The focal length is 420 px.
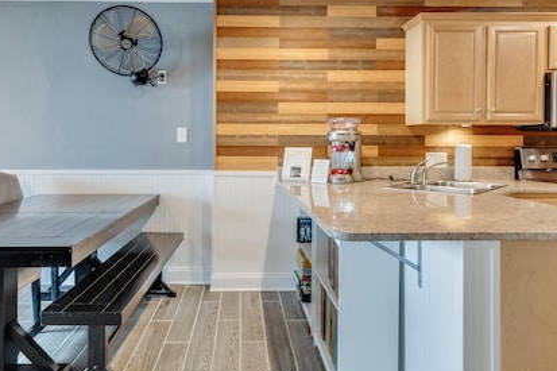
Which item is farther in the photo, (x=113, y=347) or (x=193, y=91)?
(x=193, y=91)

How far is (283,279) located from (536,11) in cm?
278

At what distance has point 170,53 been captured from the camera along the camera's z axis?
3.24 meters

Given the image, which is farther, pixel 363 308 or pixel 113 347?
pixel 113 347

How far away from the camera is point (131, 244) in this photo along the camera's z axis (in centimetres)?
289

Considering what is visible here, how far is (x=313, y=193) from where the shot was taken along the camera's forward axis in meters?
2.23

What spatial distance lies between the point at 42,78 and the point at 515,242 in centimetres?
337

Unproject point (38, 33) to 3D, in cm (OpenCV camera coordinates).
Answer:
(-193, -122, 315)

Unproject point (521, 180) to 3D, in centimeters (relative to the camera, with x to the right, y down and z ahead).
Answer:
(182, -5, 333)

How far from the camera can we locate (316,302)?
236 cm

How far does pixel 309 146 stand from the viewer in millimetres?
3244

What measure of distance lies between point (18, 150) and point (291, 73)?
7.45 ft

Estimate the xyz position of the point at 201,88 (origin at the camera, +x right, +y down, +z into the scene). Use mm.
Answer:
(-620, -782, 3283)

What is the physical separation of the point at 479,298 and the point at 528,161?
8.12 ft

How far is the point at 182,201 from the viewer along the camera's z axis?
335 centimetres

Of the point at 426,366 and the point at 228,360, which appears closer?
the point at 426,366

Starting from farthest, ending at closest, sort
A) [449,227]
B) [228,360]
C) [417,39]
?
[417,39], [228,360], [449,227]

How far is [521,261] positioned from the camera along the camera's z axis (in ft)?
4.18

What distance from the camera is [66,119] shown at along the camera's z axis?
3240 mm

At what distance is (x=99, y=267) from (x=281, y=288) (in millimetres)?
1425

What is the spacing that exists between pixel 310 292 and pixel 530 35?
2325mm

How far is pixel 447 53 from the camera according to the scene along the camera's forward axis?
117 inches

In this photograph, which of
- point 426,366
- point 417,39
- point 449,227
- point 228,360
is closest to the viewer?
point 449,227
